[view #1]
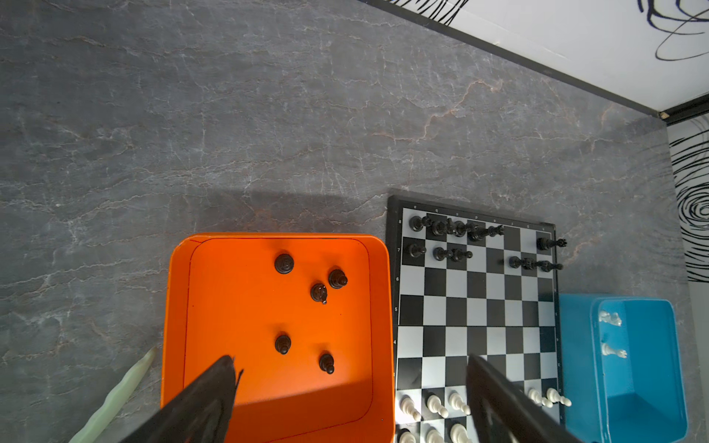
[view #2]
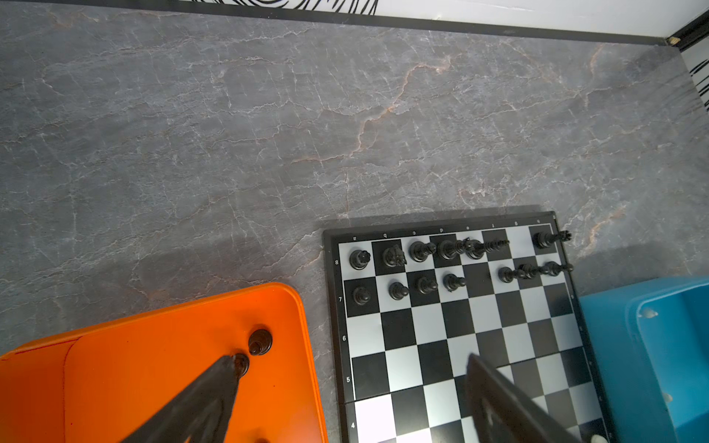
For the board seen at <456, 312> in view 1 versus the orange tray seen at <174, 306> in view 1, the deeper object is the board.
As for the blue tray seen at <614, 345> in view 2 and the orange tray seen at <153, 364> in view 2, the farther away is the blue tray.
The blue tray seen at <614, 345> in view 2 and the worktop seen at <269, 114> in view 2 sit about 16.7 inches from each other.
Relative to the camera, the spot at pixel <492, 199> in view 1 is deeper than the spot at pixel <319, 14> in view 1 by 2.1 inches.
